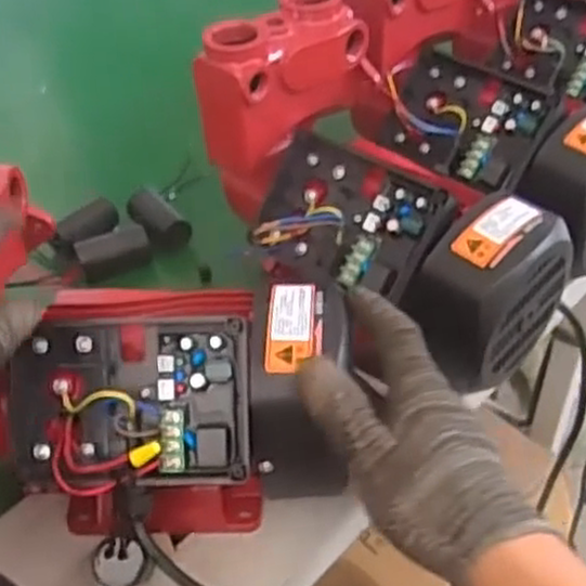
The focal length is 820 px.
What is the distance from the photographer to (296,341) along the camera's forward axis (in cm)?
43.6

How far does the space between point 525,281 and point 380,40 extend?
233mm

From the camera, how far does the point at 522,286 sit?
0.493 metres

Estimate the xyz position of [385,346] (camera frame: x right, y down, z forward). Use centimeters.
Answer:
(4.8, 2.8, 42.5)

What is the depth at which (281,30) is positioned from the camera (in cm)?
54.1

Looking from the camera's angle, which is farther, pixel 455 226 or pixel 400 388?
pixel 455 226

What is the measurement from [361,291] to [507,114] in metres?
0.220

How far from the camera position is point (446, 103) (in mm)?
642

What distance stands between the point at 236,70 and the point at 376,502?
0.279m

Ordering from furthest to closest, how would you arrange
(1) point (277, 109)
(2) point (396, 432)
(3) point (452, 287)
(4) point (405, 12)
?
(4) point (405, 12)
(1) point (277, 109)
(3) point (452, 287)
(2) point (396, 432)

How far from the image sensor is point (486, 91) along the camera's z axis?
2.067 ft

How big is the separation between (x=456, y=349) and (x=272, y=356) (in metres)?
0.134

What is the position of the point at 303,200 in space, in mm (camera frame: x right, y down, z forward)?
(8, -63, 563)

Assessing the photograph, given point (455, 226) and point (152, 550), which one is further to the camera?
point (455, 226)

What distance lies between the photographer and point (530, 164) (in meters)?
0.584

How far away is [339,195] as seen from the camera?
0.542 m

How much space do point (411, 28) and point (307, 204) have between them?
0.178m

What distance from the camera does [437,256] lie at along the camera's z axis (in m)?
0.497

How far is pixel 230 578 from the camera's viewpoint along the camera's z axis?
47.2 centimetres

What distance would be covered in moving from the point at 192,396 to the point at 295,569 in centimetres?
14.2

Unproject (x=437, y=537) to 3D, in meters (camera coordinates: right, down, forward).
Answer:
(0.065, 0.110, 0.361)

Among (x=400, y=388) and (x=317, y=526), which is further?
(x=317, y=526)

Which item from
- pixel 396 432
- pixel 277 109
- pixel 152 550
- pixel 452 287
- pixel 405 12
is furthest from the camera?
pixel 405 12
